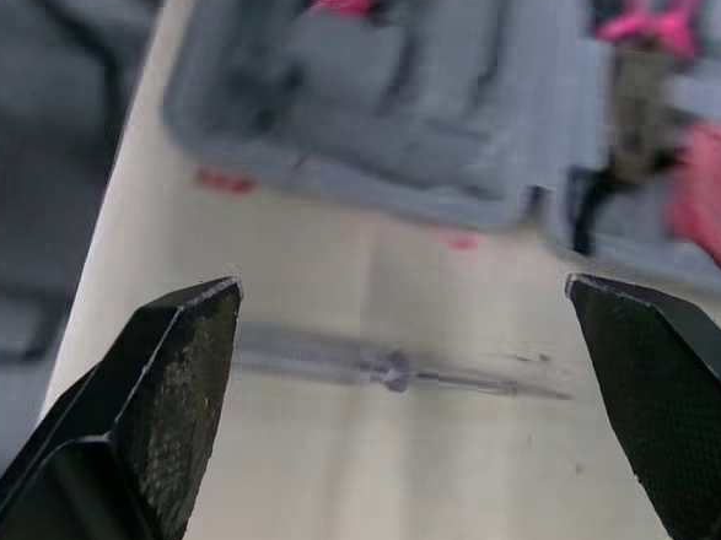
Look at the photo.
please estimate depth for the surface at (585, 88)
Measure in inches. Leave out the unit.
6.5
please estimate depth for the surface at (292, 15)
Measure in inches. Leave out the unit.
6.3
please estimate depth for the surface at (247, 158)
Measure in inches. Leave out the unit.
5.8
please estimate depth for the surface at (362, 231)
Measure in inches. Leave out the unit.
6.3
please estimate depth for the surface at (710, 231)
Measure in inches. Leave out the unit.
6.5
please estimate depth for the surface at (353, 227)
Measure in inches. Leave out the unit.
6.3
